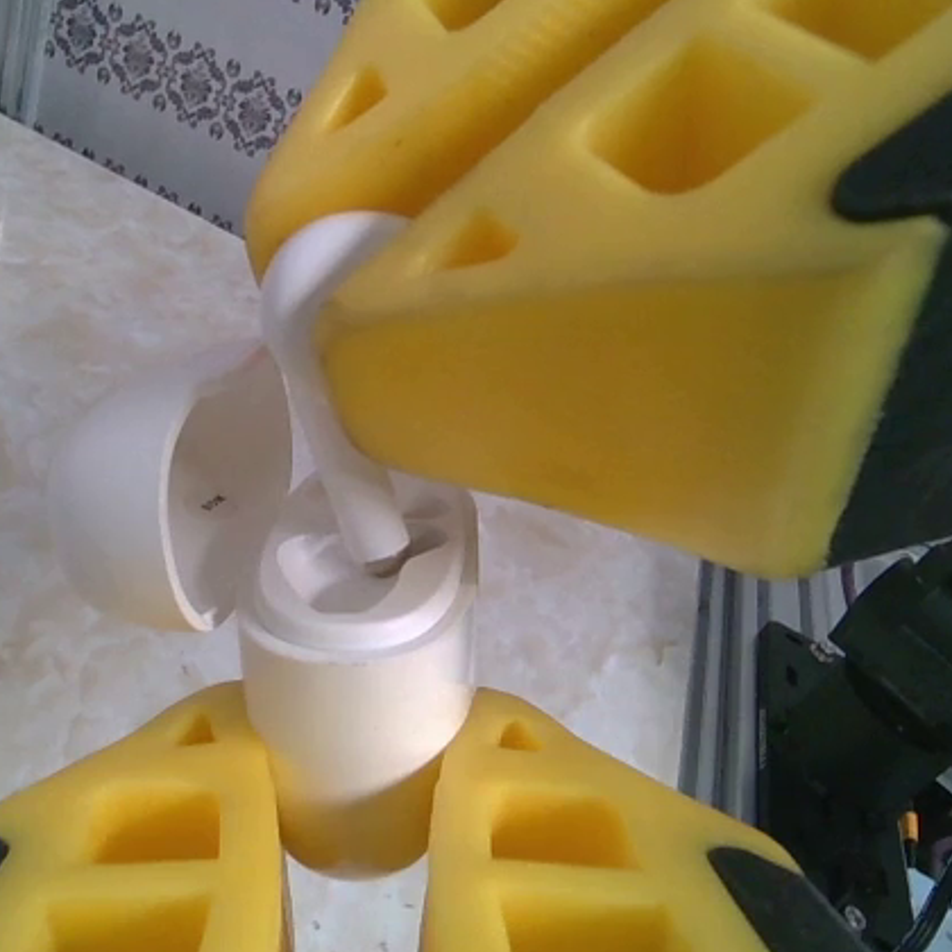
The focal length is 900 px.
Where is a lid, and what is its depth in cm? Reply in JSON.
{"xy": [150, 493], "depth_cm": 7.1}
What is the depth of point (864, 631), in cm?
39.0
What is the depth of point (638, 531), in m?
0.067
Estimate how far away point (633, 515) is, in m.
0.065
